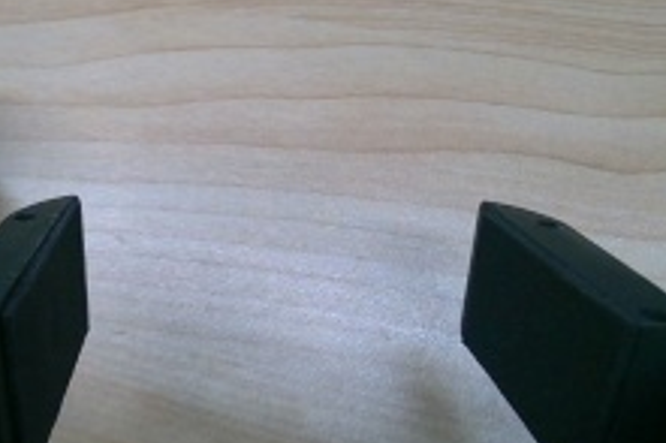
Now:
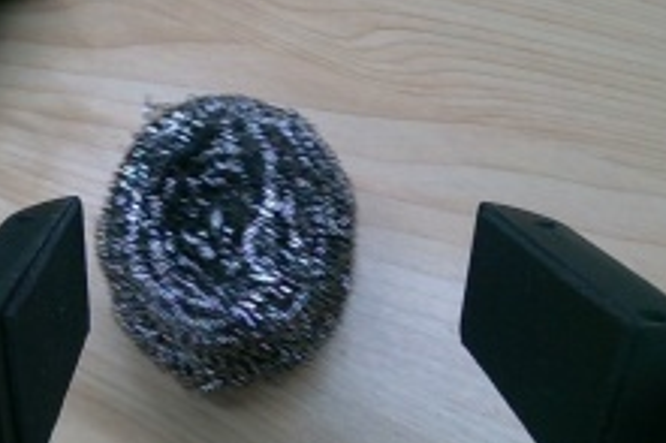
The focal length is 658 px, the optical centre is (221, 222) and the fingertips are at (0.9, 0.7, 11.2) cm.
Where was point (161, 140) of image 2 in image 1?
out of view
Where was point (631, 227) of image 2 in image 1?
[329, 83]
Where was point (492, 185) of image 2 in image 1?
[174, 68]
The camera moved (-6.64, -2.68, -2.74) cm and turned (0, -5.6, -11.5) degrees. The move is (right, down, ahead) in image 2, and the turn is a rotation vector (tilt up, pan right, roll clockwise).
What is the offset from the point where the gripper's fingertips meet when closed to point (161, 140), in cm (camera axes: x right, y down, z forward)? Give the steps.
Same point in image 1: out of view, so can't triangulate
Depth by eye: about 14.4 cm
Right of the camera = (x - centre x) * depth / focal length = (161 - 221) * 14.4 / 658 = -1.3 cm
Down from the camera = (y - centre y) * depth / focal length = (140 - 222) * 14.4 / 658 = -1.8 cm
From the fingertips = (right, down, depth) - fingertips = (-1.3, -1.8, 14.4) - (0.9, 0.7, 11.2) = (-2.2, -2.5, 3.2) cm
Is that point where the fingertips would close? no
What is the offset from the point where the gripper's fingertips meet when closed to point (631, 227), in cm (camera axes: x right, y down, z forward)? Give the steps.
Same point in image 1: (329, 83)
Lens distortion: small
With the camera's turn undone = (329, 83) rotated by (0, 5.6, 11.5) degrees = (422, 111)
Parallax in x = 422 - 631 = -209 px
Pixels from centre = 422 - 221 = 201 px
Depth = (focal length * move right - pixels from centre * move ahead) / parallax = (658 * (-6.64) - 201 * (-2.74)) / (-209) = (-4369.12 - (-550.74)) / (-209) = -3818.38 / (-209) = 18.3 cm
Right of the camera = (x - centre x) * depth / focal length = (631 - 221) * 18.3 / 658 = 11.4 cm
Down from the camera = (y - centre y) * depth / focal length = (227 - 222) * 18.3 / 658 = 0.1 cm
From the fingertips = (right, down, depth) - fingertips = (11.4, 0.1, 18.3) - (0.9, 0.7, 11.2) = (10.5, -0.6, 7.1) cm
Is that point where the fingertips would close? no
